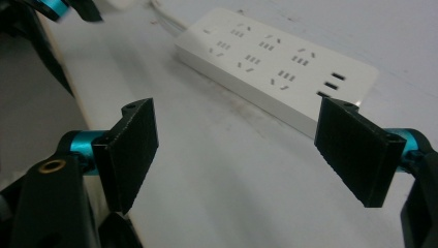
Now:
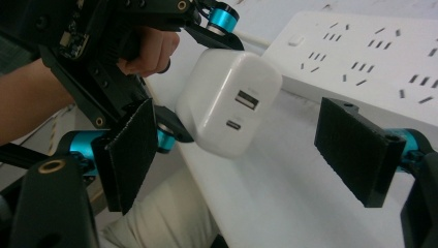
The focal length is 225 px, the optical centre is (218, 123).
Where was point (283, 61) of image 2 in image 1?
[197, 43]
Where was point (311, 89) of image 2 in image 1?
[215, 70]
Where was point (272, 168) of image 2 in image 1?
[173, 133]
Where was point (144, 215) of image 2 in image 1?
hidden
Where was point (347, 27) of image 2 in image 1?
[249, 28]
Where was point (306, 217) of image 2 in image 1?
[195, 171]
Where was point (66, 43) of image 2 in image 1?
out of view
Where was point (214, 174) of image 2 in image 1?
hidden
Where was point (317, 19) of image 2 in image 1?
[229, 16]
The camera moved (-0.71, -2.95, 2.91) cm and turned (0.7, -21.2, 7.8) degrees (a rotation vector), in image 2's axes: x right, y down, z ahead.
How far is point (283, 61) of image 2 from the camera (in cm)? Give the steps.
Same point in image 1: (197, 43)
Lens distortion: small
With the camera's turn undone = (197, 43) rotated by (-0.7, 21.2, -7.8) degrees = (271, 42)
Shift in y = 42 - 61 = -19 px
Pixels from centre = 42 - 123 = -81 px
Depth = (focal length * move down - pixels from centre * move ahead) / shift = (225 * (-2.95) - (-81) * 2.91) / (-19) = (-663.75 - (-235.71)) / (-19) = -428.04 / (-19) = 22.5 cm
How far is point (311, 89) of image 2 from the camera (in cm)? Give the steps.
Same point in image 1: (215, 70)
Lens distortion: small
With the camera's turn undone = (215, 70) rotated by (-0.7, 21.2, -7.8) degrees = (294, 65)
Shift in y = 65 - 89 = -24 px
Pixels from centre = 65 - 123 = -58 px
Depth = (focal length * move down - pixels from centre * move ahead) / shift = (225 * (-2.95) - (-58) * 2.91) / (-24) = (-663.75 - (-168.78)) / (-24) = -494.97 / (-24) = 20.6 cm
